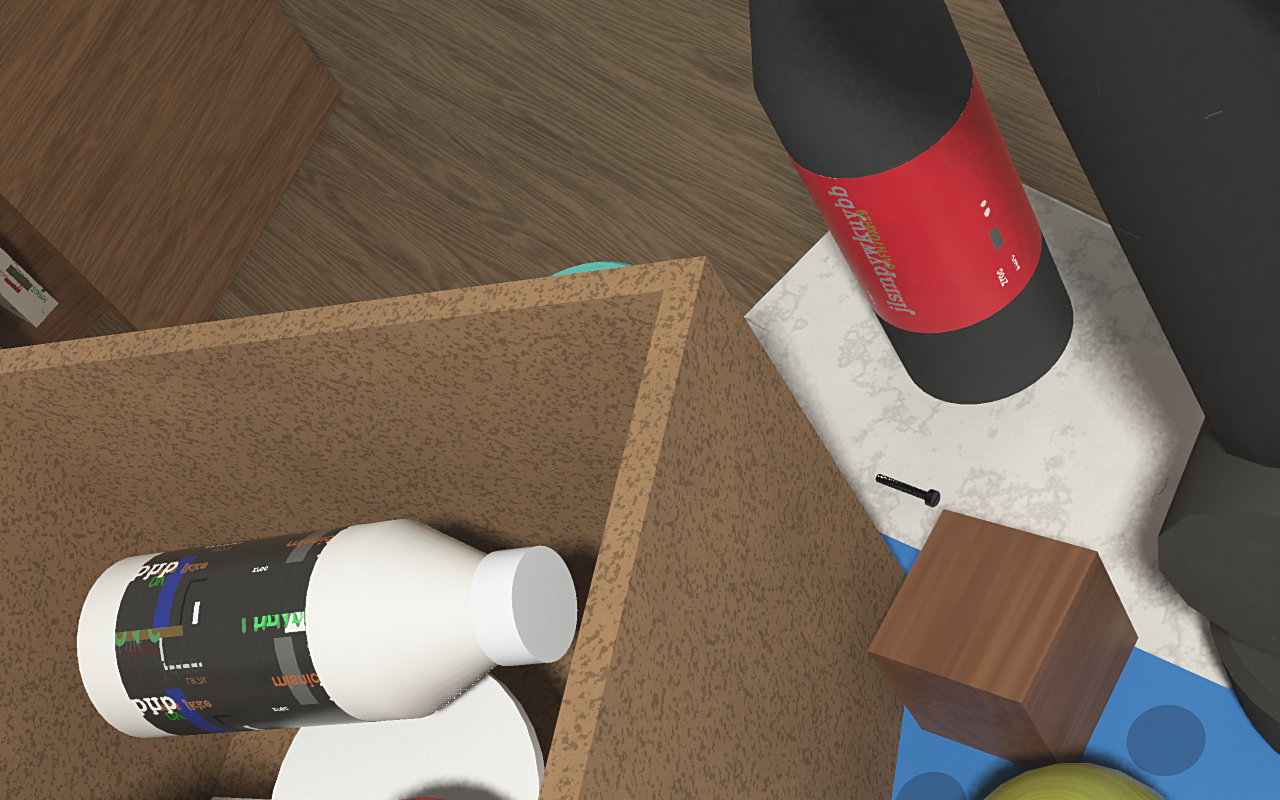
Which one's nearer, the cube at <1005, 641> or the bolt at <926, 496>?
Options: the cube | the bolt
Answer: the cube
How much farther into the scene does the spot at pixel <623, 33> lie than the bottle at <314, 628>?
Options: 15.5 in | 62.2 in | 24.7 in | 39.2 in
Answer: 62.2 in
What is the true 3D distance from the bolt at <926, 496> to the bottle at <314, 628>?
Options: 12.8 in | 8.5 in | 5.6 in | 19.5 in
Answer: 8.5 in
